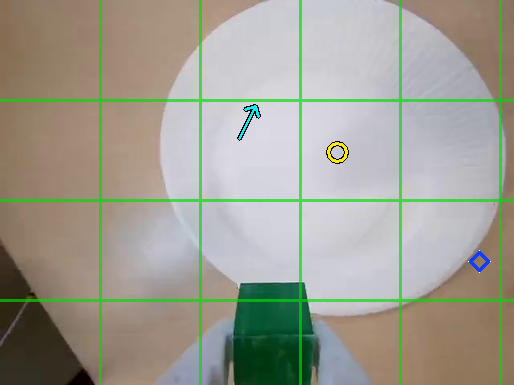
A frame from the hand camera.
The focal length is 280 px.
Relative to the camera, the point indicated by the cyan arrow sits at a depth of 15.4 cm.
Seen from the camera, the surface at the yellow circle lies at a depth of 15.3 cm.
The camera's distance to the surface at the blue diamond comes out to 16.2 cm.
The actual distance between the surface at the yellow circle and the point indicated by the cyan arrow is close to 5.2 cm.
